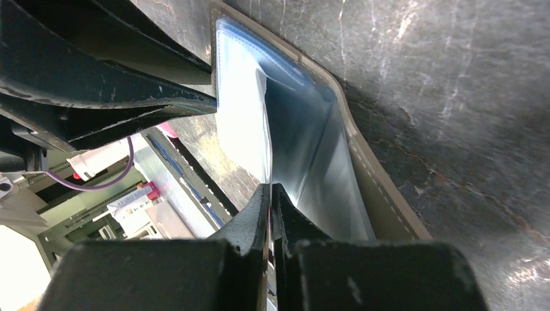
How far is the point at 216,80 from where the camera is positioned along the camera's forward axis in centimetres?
15.6

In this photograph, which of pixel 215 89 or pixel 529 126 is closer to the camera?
pixel 529 126

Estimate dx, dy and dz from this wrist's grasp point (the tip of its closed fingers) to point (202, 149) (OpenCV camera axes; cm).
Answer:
(-6.9, -2.4, 12.8)

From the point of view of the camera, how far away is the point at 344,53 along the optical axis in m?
0.095

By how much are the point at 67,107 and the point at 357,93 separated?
12.5 cm

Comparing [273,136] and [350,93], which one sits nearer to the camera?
[350,93]

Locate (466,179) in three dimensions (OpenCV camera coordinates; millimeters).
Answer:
(58, 7, 84)

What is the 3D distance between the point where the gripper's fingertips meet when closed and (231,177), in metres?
0.110

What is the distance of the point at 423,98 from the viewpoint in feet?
0.267

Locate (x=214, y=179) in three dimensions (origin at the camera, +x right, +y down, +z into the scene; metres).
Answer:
(-0.063, 0.024, 0.299)

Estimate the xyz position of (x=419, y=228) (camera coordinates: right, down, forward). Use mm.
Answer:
(55, 27, 106)

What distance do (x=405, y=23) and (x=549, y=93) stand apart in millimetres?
36

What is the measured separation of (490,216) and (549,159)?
25 millimetres

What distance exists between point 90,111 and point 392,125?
0.131 m

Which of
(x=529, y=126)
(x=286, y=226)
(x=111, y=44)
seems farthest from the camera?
(x=111, y=44)

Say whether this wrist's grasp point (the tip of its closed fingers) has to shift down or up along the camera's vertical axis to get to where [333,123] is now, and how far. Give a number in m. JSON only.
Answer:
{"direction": "up", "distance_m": 0.030}

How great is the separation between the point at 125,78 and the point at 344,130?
0.289 ft

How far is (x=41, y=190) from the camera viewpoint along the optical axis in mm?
4190

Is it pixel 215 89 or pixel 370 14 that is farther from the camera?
pixel 215 89

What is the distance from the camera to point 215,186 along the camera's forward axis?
1.056 feet

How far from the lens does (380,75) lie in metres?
0.089

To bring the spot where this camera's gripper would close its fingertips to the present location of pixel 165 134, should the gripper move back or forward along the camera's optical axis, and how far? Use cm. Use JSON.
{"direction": "forward", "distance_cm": 21.1}

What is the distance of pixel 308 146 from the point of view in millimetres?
129

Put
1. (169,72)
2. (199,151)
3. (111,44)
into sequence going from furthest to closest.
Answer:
(199,151)
(169,72)
(111,44)

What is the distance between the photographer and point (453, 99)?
7.5 cm

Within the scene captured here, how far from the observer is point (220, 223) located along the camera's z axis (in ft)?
1.233

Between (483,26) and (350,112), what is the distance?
49 millimetres
